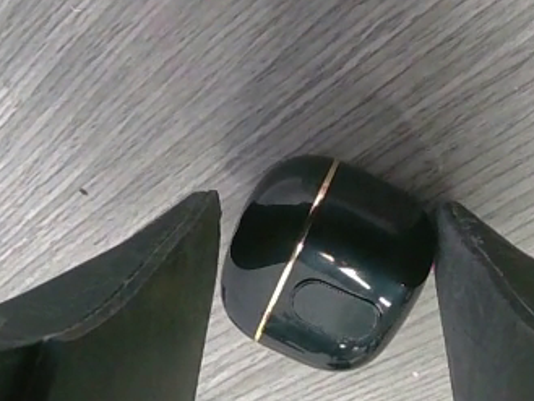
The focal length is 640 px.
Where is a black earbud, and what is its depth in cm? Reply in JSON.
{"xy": [331, 247], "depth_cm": 13.6}
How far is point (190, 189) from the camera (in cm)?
16.4
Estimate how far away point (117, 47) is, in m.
0.150
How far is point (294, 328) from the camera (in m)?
0.145
